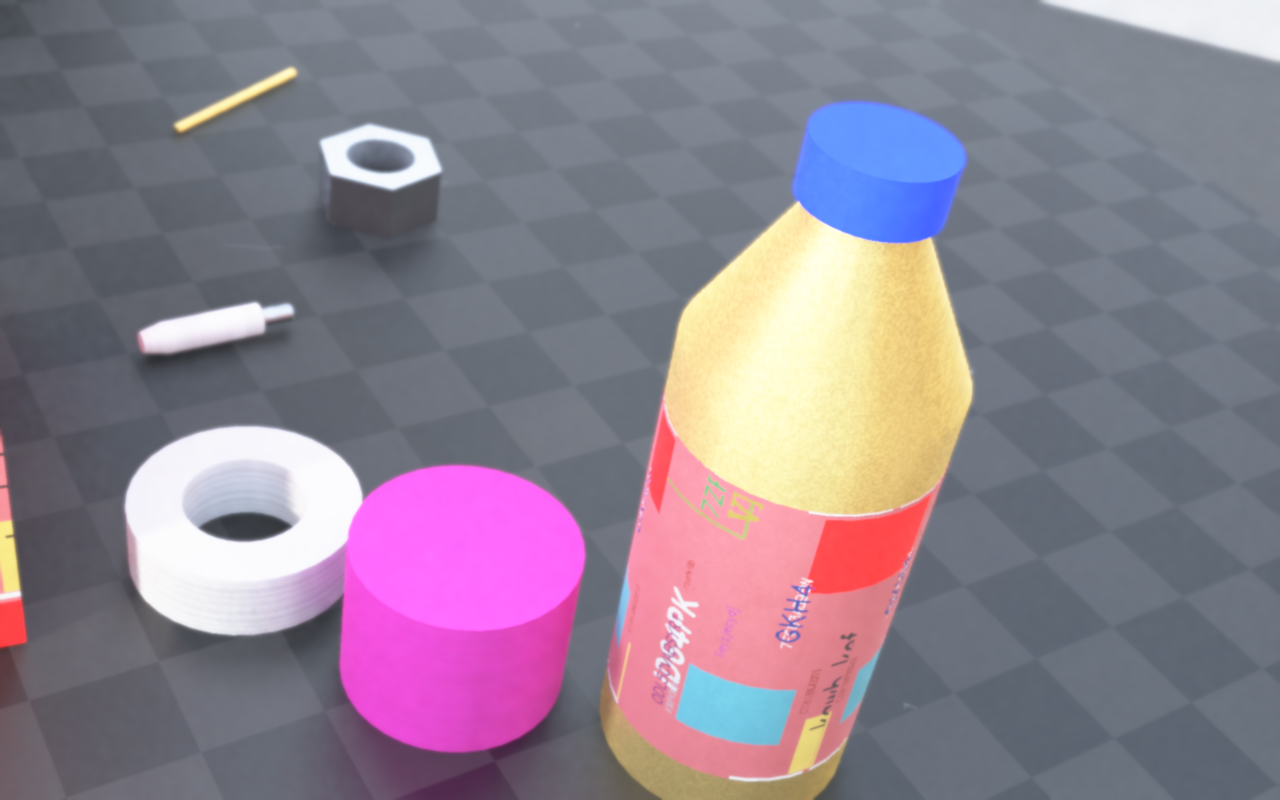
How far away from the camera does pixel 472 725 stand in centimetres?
36.4

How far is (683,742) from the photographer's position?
0.354 m

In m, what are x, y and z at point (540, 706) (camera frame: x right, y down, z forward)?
(-0.024, 0.075, 0.376)

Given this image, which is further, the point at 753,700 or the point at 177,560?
the point at 177,560

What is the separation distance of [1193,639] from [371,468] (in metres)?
0.241

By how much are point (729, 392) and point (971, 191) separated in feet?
1.198

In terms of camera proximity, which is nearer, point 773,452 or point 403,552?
point 773,452

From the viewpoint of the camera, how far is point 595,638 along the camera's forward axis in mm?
406

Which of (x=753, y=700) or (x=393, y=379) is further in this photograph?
(x=393, y=379)

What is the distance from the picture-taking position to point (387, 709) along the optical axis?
0.365m

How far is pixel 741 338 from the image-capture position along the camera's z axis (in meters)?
0.302

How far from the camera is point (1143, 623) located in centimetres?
44.4

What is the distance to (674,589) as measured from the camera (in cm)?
33.4

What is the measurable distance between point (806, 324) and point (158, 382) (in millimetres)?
240

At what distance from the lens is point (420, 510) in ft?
1.220

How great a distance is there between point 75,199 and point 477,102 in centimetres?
17.1

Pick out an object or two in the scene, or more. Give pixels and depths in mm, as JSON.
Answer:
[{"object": "nut", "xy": [375, 193], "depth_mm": 530}, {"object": "plug", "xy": [212, 328], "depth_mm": 472}]

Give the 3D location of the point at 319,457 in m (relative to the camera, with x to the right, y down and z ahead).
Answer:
(-0.086, 0.015, 0.416)
